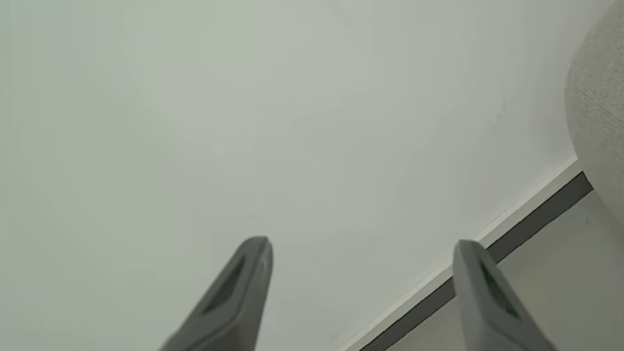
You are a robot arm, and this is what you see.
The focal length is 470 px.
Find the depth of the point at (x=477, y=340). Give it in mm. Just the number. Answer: 83
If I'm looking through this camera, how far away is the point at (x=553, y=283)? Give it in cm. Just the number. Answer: 64.8
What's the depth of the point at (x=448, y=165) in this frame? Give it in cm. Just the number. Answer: 68.6
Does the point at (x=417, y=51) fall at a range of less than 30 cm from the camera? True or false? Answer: False.
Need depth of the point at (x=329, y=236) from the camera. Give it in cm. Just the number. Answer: 75.3
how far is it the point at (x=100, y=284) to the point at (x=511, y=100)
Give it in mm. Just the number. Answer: 723
